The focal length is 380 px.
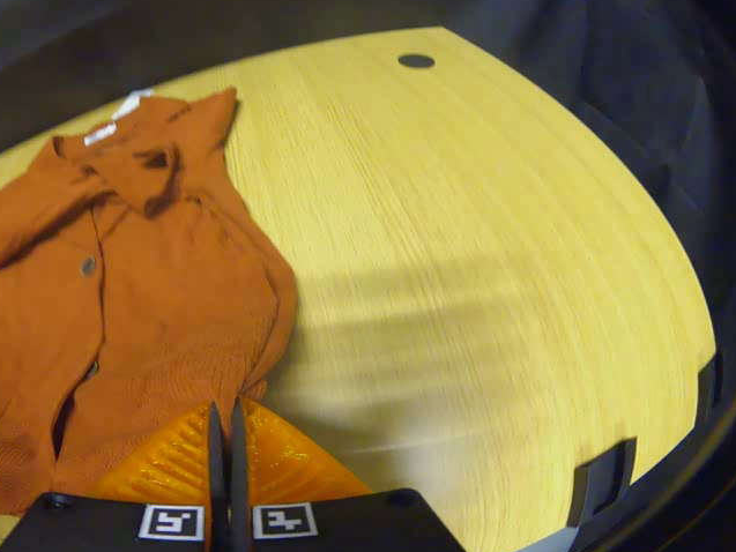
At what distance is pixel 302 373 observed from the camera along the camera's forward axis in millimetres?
245

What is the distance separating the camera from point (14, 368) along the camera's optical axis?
8.17 inches

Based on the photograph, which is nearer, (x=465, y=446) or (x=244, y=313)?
(x=465, y=446)

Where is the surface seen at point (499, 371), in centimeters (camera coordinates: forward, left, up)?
(24.6, -9.8, -7.4)

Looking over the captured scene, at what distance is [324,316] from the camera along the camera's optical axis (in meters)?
0.268

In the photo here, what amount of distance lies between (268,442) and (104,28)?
599 mm

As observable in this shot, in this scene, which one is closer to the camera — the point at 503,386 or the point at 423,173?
the point at 503,386

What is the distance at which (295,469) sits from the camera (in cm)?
9.6

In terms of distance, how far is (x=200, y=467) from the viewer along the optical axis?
3.44 inches

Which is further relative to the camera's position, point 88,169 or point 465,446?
point 88,169

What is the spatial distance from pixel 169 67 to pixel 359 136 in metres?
0.371

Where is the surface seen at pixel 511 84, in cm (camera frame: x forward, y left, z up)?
(43.9, -23.4, 28.5)

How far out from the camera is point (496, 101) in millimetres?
415

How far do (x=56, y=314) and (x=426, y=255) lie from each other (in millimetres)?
331

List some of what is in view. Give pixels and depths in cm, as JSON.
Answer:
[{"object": "garment", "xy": [120, 311], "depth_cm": 25.4}, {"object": "round table", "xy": [503, 265], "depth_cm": 29.1}]

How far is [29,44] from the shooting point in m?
0.260

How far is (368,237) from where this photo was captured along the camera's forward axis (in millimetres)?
306

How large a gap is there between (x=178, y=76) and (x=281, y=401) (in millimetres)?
584
